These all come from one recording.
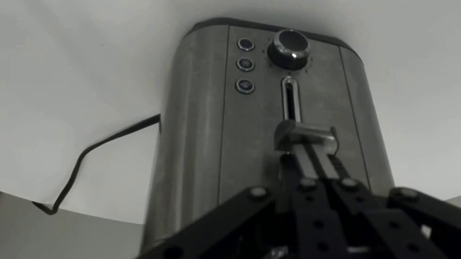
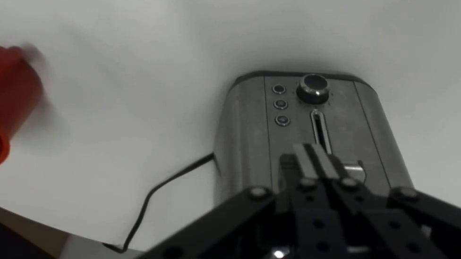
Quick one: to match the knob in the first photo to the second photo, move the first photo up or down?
Down

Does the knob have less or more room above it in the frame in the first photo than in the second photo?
Less

